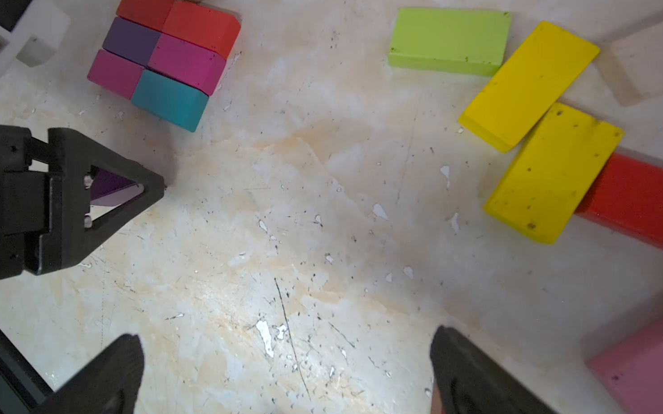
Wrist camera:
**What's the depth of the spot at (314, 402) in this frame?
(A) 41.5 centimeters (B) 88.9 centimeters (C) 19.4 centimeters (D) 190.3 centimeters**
C

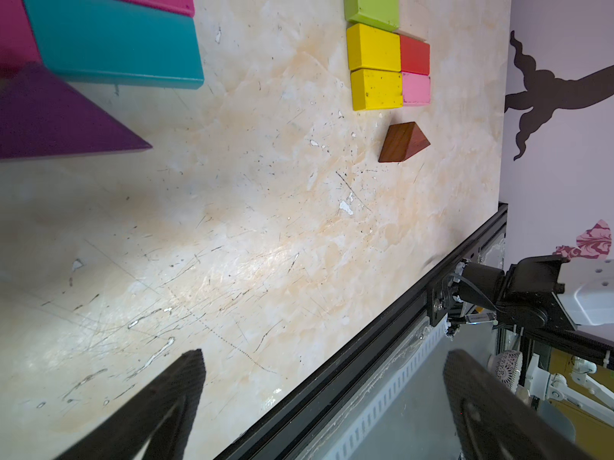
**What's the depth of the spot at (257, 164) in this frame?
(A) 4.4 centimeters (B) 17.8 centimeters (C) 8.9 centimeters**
B

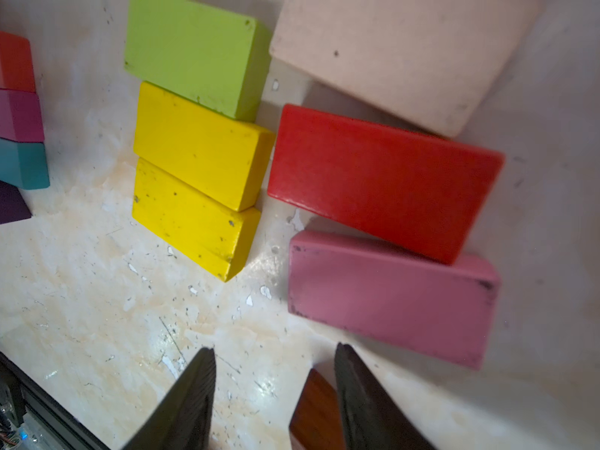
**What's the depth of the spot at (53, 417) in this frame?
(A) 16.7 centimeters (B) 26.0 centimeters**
B

